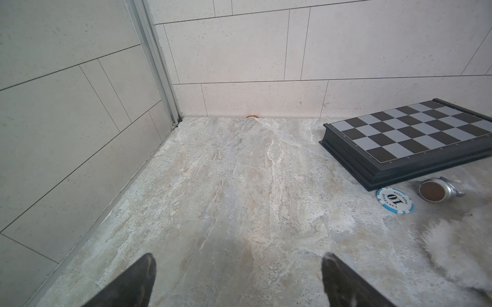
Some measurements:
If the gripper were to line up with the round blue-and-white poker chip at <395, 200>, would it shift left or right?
Right.
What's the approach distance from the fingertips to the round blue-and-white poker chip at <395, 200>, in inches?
Still 4.9 inches.
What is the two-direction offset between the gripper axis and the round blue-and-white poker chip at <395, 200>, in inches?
The gripper should go 8.6 inches right and 2.4 inches down.
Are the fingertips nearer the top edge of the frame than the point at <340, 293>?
Yes.
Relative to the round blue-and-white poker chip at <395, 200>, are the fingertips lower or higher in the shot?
In the shot, the fingertips appear lower than the round blue-and-white poker chip at <395, 200>.
